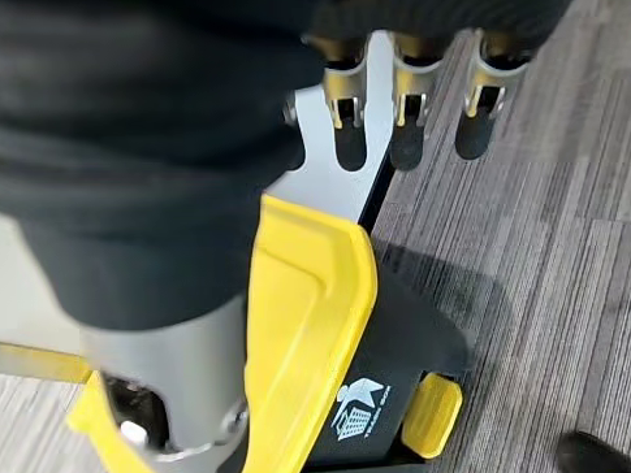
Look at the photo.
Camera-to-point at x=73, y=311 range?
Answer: In camera coordinates, the point at x=73, y=311 has a depth of 2.7 in.
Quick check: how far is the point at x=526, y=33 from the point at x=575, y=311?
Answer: As the crow flies, the point at x=526, y=33 to the point at x=575, y=311 is 24.9 in.
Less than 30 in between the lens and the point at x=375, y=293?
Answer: yes
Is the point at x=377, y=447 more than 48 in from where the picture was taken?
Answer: no
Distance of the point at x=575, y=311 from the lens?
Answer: From the look of it, the point at x=575, y=311 is 22.9 in from the camera.
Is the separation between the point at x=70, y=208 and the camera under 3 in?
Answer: yes
